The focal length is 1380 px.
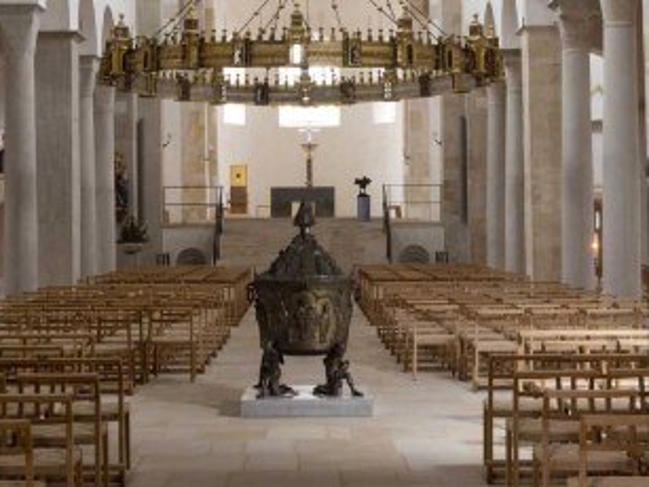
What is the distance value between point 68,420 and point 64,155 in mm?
19370

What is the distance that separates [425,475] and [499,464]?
504mm

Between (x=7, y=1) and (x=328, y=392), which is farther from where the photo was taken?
(x=7, y=1)

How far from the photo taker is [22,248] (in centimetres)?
2291

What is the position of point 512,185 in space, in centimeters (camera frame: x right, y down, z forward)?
(381, -117, 2830)

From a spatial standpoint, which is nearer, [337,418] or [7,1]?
[337,418]

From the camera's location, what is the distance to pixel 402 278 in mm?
24110

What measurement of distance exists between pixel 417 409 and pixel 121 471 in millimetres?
4243

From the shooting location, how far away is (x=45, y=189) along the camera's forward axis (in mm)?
25523

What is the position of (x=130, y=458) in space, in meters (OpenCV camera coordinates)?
(-1.39, 1.54, 9.80)

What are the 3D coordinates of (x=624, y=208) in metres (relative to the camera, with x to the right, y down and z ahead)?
(4.31, -0.50, 20.10)

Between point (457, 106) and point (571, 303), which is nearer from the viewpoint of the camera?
point (571, 303)

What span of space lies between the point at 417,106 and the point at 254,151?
8757 mm

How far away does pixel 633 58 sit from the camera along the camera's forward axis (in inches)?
777

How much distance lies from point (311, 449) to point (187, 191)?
30.9 meters

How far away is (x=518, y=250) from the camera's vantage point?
28704mm

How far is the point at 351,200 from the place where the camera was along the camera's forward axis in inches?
1894

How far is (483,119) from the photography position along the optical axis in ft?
109

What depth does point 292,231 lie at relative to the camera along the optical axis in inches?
1400

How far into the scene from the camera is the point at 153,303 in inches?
649

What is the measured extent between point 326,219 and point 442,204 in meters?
3.53

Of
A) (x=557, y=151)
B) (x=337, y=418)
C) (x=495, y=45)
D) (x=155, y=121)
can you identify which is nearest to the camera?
(x=337, y=418)

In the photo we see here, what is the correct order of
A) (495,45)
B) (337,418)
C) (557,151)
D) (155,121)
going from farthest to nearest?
(155,121) → (557,151) → (495,45) → (337,418)
